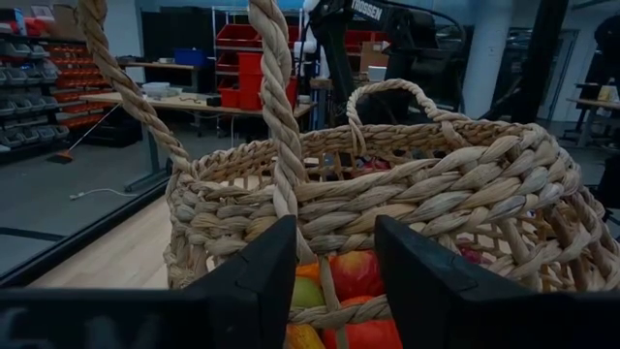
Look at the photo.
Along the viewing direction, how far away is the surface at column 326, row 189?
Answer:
The z-distance from the camera to the surface at column 326, row 189 is 13.1 centimeters.
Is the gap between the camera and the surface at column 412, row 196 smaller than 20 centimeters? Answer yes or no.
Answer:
yes
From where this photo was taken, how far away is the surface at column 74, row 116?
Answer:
Looking through the camera, the surface at column 74, row 116 is about 356.2 centimeters away.
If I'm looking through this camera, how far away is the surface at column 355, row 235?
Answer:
The distance between the camera and the surface at column 355, row 235 comes out to 12.8 centimeters.
